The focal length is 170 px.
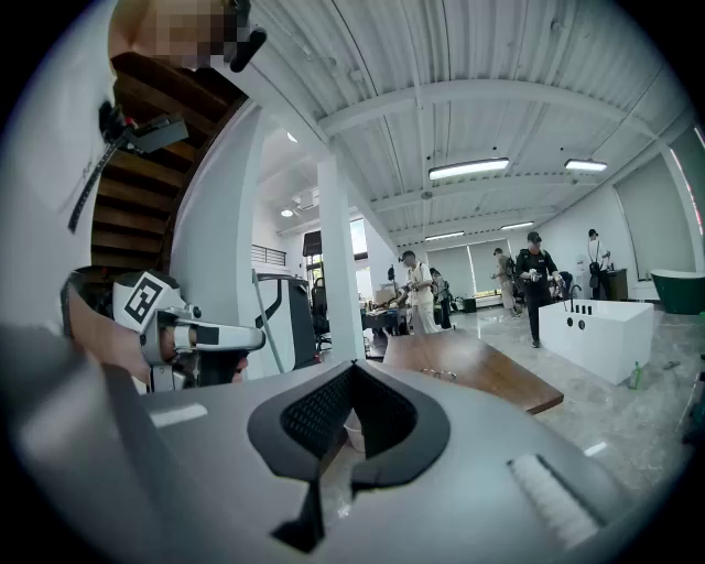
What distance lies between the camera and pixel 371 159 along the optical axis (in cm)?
201.0

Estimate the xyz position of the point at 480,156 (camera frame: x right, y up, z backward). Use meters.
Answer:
(1.907, 1.854, -1.805)

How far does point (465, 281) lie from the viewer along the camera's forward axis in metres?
4.451

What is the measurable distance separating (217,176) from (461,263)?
5594mm

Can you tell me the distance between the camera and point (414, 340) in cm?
112.1

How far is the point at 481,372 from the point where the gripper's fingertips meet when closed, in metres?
0.731

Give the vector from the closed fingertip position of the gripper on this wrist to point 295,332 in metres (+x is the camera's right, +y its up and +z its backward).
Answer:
(-0.496, -0.398, -1.242)

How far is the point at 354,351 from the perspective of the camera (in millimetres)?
1381

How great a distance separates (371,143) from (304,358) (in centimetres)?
251.7

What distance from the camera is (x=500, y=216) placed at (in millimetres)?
3542

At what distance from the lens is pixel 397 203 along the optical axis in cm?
292.2

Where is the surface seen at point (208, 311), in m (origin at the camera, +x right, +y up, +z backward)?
(-0.904, -0.196, -0.829)

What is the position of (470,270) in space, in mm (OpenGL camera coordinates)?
(3480, 274, -4385)

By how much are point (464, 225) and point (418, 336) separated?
424.9 centimetres

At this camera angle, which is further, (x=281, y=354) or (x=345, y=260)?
(x=345, y=260)

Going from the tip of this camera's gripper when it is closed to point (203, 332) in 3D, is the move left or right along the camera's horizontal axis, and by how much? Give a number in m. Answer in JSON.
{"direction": "left", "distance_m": 0.162}

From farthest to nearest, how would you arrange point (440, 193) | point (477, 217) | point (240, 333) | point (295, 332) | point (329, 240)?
point (477, 217) > point (440, 193) > point (329, 240) > point (295, 332) > point (240, 333)

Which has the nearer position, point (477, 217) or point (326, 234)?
point (326, 234)

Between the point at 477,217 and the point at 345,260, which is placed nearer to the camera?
the point at 345,260

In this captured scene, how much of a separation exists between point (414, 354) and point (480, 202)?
4.116m

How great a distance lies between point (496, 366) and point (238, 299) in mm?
1220

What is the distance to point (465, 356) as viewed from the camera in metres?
0.701

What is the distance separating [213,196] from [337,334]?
154.0 cm

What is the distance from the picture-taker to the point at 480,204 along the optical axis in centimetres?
322.7

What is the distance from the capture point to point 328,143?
5.028 feet

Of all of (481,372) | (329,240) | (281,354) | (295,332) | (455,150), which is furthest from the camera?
(455,150)

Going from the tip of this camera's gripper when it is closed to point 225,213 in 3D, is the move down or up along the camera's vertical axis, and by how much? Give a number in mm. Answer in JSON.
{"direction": "up", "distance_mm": 474}
